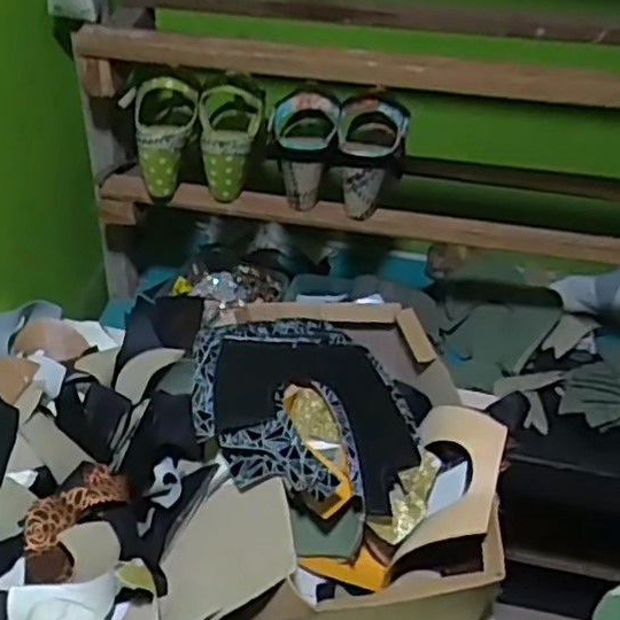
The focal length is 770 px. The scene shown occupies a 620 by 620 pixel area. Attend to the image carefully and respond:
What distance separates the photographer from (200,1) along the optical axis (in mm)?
1038

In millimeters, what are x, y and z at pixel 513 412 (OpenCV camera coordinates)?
(185, 96, 725)

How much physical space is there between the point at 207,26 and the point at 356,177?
1.088 ft

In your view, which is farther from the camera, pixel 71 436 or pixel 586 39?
pixel 586 39

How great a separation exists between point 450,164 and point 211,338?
566 mm

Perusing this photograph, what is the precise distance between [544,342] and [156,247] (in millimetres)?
647

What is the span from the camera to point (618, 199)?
1.159 metres

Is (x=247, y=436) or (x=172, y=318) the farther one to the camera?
(x=172, y=318)

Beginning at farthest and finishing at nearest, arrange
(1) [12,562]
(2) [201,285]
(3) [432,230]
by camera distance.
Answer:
1. (2) [201,285]
2. (3) [432,230]
3. (1) [12,562]

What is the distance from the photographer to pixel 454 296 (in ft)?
3.975

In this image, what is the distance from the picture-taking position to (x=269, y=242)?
1.365 m

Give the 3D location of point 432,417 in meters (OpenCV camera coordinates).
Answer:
(0.114, 0.102, 0.738)

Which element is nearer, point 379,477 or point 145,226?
point 379,477

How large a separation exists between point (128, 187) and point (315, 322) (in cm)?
37.7

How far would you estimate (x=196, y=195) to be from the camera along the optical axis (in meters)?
1.009

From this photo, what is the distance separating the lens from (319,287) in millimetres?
1210

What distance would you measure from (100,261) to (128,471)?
1.799 ft

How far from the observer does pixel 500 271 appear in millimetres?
1352

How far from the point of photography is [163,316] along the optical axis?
2.738 feet

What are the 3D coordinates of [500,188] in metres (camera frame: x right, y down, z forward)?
(0.268, -0.171, 1.149)

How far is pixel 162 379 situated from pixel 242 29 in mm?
551

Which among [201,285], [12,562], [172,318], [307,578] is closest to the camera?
[12,562]

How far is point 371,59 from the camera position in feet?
2.864
